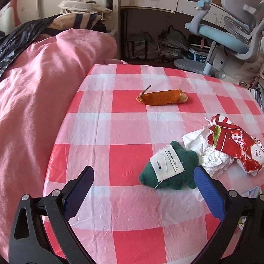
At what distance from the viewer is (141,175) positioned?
129 mm

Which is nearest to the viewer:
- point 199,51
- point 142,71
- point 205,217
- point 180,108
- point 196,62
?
point 205,217

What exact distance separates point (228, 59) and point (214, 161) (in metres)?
0.99

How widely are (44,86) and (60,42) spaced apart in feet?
0.75

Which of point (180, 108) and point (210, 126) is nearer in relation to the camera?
point (210, 126)

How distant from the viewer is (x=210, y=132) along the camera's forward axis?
14.0 centimetres

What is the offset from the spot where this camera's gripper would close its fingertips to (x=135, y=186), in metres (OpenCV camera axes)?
(-0.009, 0.027, 0.004)

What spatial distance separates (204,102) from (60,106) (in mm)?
270

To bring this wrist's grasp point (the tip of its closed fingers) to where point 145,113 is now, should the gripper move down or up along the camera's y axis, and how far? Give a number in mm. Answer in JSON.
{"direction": "up", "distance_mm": 63}

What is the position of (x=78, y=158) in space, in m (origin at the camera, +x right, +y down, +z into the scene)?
(-0.070, 0.034, 0.148)

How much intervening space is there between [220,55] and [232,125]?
999 mm

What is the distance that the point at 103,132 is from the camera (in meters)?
0.17

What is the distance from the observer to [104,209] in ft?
0.39

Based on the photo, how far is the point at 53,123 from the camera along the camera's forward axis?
0.17 metres

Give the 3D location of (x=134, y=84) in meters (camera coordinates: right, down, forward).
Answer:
(0.003, -0.091, 0.228)

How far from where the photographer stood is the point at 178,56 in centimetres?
105.7

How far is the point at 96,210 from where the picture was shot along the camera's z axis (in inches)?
4.57

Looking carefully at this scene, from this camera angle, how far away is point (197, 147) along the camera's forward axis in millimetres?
141

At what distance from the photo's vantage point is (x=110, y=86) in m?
0.22

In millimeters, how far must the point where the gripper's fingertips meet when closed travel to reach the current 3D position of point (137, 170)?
19

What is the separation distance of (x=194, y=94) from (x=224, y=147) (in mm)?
138

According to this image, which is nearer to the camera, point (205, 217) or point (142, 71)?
point (205, 217)

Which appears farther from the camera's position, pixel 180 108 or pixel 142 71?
pixel 142 71

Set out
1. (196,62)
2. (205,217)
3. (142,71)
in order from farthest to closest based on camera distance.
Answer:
1. (196,62)
2. (142,71)
3. (205,217)

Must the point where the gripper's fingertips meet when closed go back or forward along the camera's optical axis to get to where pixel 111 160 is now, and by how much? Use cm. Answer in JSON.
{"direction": "forward", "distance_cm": 2.0}

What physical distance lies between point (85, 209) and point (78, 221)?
0.02m

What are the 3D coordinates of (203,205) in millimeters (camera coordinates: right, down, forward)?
(86, 92, 118)
